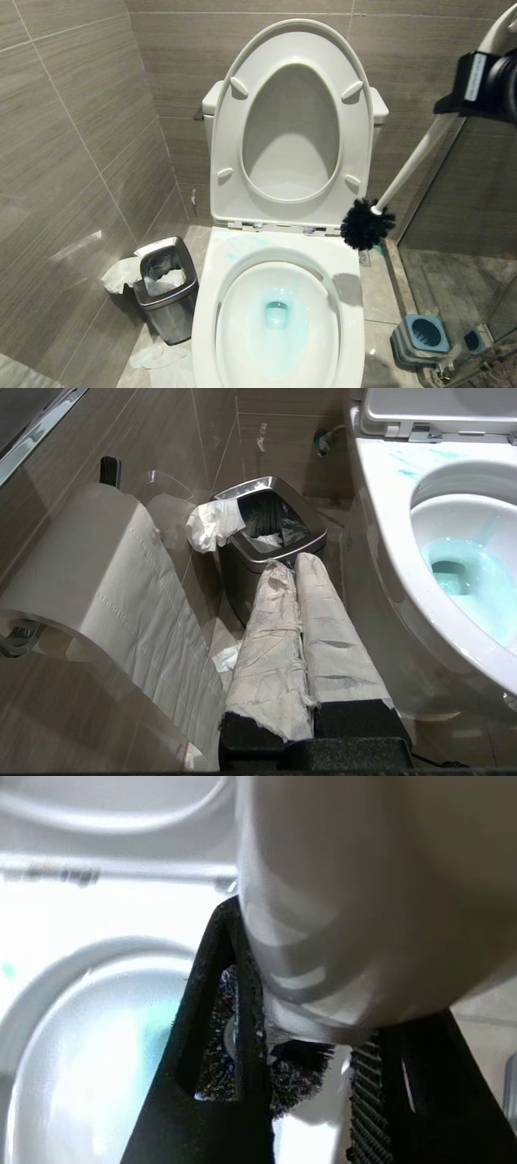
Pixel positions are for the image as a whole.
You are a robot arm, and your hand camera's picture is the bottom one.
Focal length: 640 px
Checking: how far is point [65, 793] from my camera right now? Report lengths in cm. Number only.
46.9
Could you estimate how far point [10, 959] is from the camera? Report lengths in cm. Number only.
58.9
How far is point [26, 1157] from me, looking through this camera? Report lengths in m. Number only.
0.635
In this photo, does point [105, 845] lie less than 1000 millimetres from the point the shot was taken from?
yes
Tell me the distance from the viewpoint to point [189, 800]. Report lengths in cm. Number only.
44.7
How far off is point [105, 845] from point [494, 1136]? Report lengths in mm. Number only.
475
